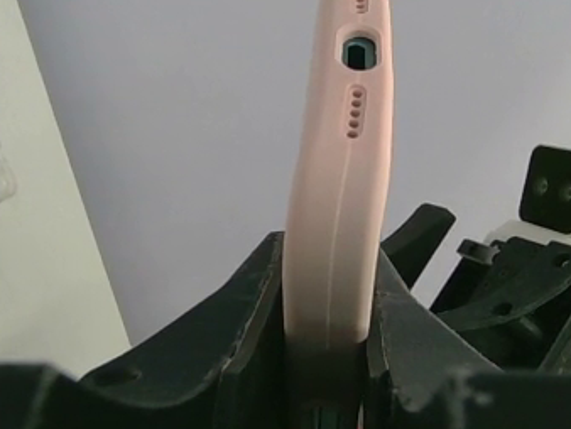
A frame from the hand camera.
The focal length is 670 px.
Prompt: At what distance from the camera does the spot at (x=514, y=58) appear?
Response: Somewhere near 28.2 inches.

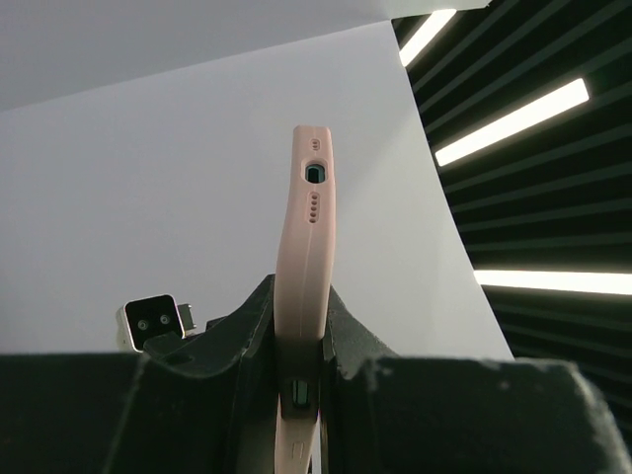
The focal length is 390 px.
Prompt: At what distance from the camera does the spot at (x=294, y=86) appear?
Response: Somewhere near 32.5 inches.

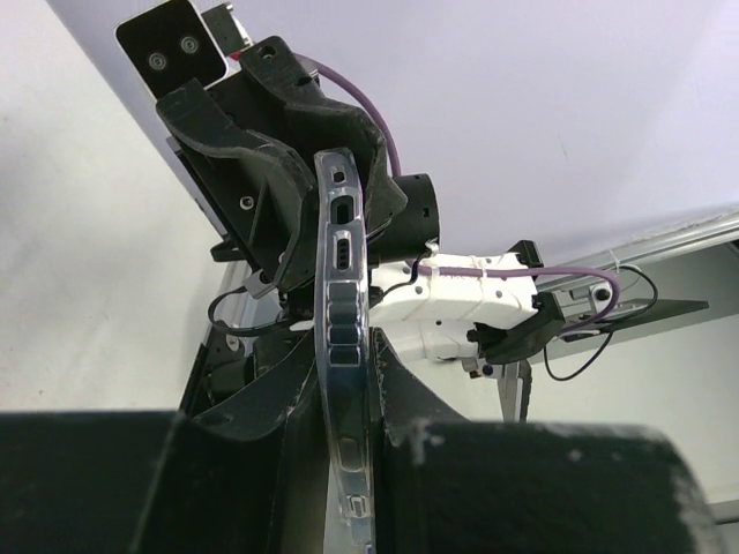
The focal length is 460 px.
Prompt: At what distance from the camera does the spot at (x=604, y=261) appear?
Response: Somewhere near 31.6 inches.

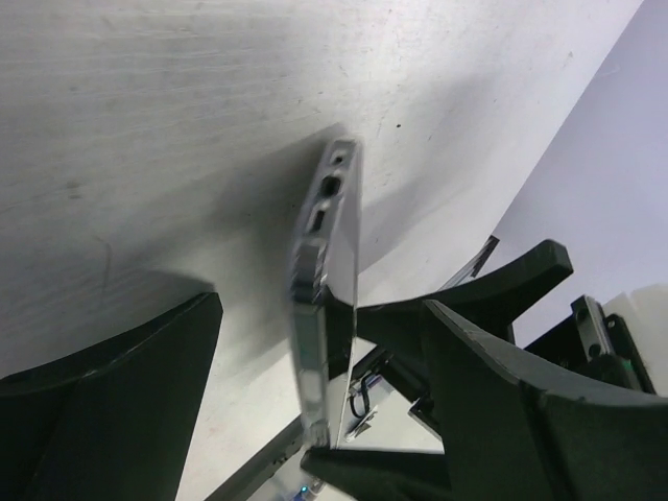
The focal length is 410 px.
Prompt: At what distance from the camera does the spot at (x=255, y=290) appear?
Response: Somewhere near 6.6 inches.

